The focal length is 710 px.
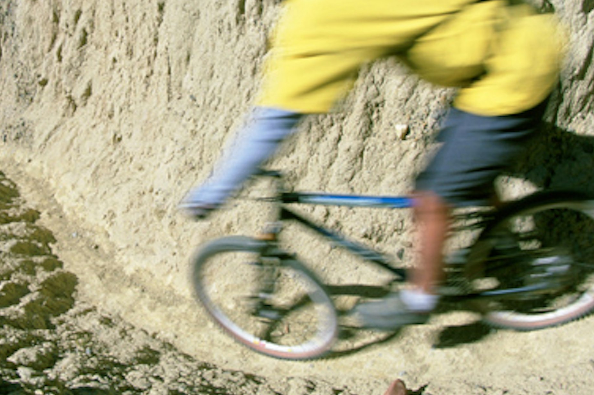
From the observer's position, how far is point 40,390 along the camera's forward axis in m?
3.20

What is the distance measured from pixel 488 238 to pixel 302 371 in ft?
3.88

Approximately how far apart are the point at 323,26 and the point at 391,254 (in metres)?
1.67

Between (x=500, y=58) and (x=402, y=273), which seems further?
(x=402, y=273)

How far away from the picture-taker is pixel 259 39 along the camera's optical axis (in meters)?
4.37

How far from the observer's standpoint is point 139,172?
5.20 m

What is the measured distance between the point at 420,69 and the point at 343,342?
1586mm

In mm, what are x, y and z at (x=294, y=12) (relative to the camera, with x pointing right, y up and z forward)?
(-11, 735, 2784)

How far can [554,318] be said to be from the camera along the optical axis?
3.65 meters

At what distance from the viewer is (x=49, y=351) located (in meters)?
3.83

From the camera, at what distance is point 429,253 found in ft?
10.8

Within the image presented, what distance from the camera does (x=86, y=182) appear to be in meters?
5.72

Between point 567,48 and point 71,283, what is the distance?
342 cm

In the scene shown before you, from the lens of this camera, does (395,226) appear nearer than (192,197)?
No

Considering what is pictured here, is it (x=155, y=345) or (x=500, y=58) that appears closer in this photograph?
(x=500, y=58)

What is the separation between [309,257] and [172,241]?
3.42ft

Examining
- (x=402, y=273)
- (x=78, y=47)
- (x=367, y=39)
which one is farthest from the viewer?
(x=78, y=47)

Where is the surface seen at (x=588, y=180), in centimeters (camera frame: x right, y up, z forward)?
(144, 10, 388)

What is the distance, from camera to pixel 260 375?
3.88m

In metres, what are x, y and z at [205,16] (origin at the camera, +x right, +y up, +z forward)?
(-0.61, 1.22, 4.66)

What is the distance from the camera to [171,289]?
14.9 ft

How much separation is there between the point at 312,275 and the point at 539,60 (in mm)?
1488

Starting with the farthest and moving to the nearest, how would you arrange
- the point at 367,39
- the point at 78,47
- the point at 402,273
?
the point at 78,47, the point at 402,273, the point at 367,39
